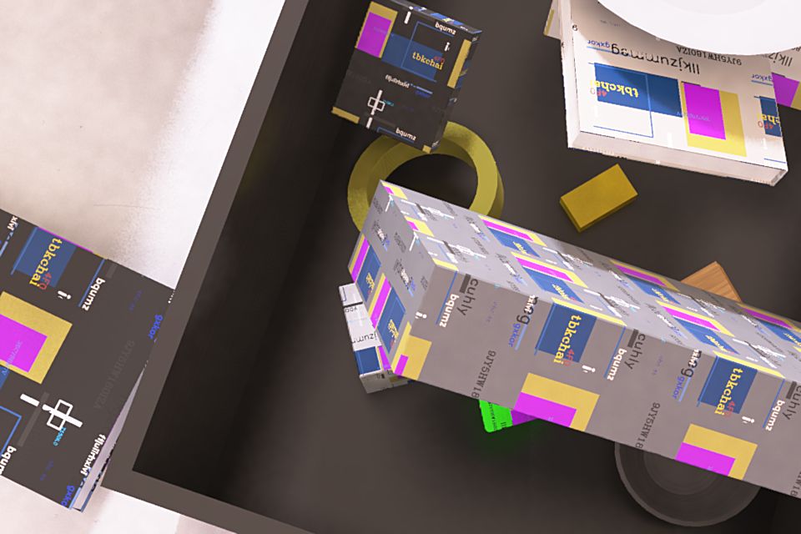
Need depth of the box at pixel (406, 73) from the camera. Give it in inches.
=> 36
Along the viewing direction, how far away is the block at pixel (598, 198), in inches?
=> 40
Estimate the camera's range to the spot at (792, 191). Give it in inches.
=> 40
the depth at the spot at (445, 409), in inches?
=> 39
How far from the box at pixel (406, 73) is the block at pixel (598, 198), in inches?
=> 7
Along the viewing direction, how far away is the spot at (513, 75), in inches?
=> 41
